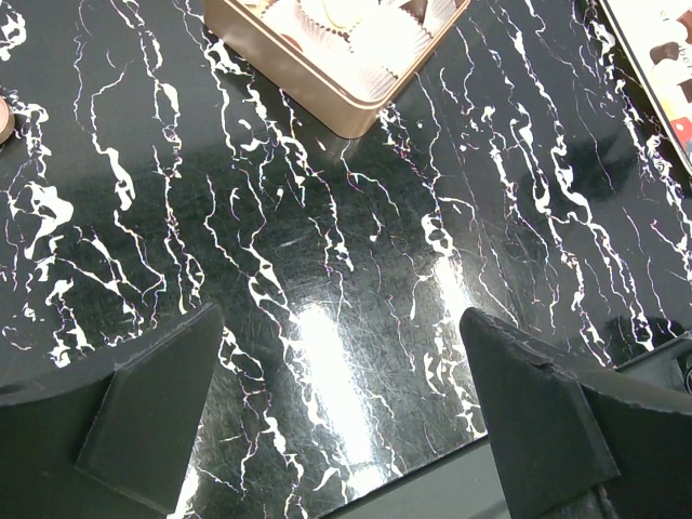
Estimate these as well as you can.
### From the camera's point of view, is pixel 234,480 or pixel 599,258 farther away? Use a full sentence.
Of pixel 599,258 and pixel 234,480, the more distant from the viewpoint is pixel 599,258.

### Length of the straight line joining pixel 599,258 and pixel 395,400? I need it in cm. Use a full sentence.
Going straight from pixel 599,258 to pixel 395,400 covers 26.5 cm.

### Tell me how far into the scene pixel 496,421 sits, measured from the camera. I need it in cm. Use a full sentence.
The camera sees pixel 496,421 at a depth of 12.0 cm.

### So how far away from us is pixel 649,175 in this picture? I need it in cm. Use a full sentence.
The depth of pixel 649,175 is 47.4 cm.

### how far away is pixel 241,465 from the camera in this shot
I need it in cm. Use a full sentence.
Relative to the camera, pixel 241,465 sits at a depth of 31.6 cm.

### Where along the depth axis is pixel 395,400, counting from the camera? I need it in cm. Use a full sentence.
The distance from the camera to pixel 395,400 is 35.4 cm.

